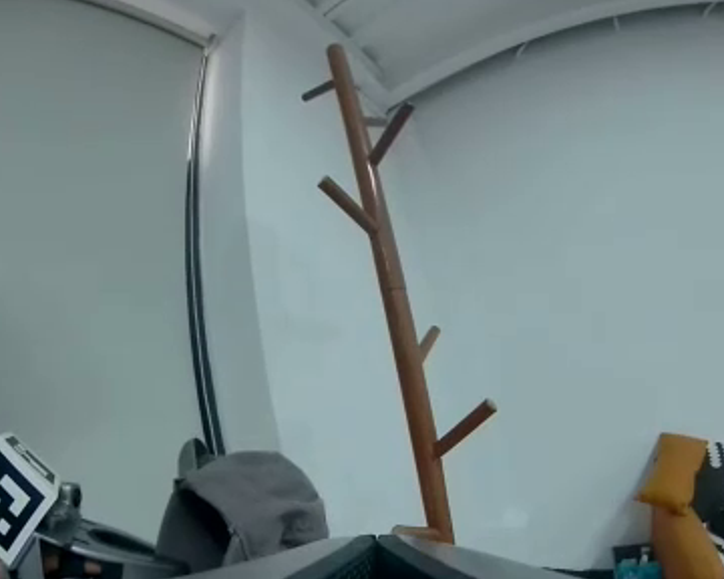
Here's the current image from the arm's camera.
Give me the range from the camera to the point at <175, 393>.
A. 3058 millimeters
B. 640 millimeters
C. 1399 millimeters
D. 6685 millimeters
B

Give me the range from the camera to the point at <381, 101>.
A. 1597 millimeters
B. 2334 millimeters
A

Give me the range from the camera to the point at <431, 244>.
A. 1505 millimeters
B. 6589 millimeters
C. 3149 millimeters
A

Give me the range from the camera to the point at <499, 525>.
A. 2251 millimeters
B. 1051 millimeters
B

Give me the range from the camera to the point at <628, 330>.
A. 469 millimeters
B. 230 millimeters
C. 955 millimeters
C

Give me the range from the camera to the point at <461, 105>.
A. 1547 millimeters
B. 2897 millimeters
A

